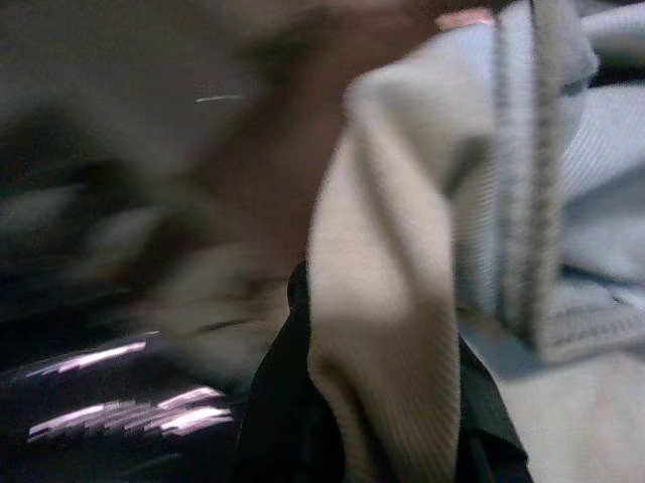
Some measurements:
Range to pixel (531, 61), in centimetres? A rough figure will do. 7
Tell me the distance between the camera and pixel (487, 138). [centimetres] A rough figure will do. 7
Range to pixel (482, 370), in centimetres? A rough figure will do. 6
distance from camera to pixel (499, 255), in centimetres? A rough figure will do. 7
Determine the distance from pixel (531, 61) to pixel (482, 370). [centimetres] A rough figure will do. 5
I need the actual distance from pixel (387, 91) to pixel (487, 138), not the on-screen one. [centimetres] A rough figure will do. 2
How much distance separates the camera from pixel (387, 91), in centimetres? A rough figure will do. 7
What's the length of the vector from pixel (499, 255) to pixel (374, 332), in centimetres? A rough figure will do. 3
